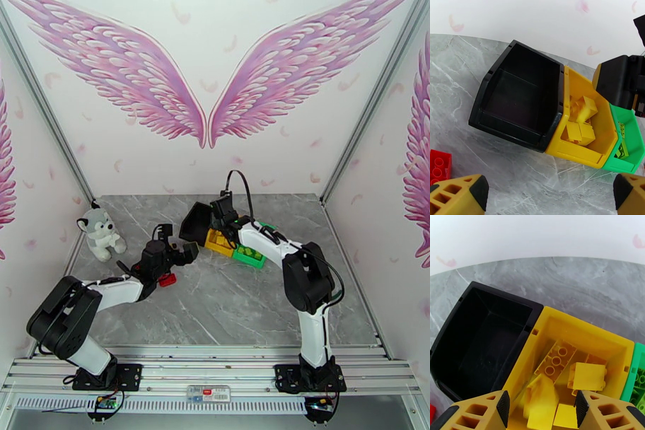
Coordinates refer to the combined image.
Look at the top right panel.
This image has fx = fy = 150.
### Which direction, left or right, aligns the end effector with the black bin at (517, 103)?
left

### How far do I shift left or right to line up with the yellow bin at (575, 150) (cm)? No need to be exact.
4 centimeters to the right

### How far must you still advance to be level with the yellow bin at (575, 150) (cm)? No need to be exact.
12 centimeters

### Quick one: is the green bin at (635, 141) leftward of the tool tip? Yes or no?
no

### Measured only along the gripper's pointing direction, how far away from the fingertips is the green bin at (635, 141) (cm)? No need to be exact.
19 centimeters

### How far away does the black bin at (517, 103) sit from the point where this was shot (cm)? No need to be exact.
28 centimeters

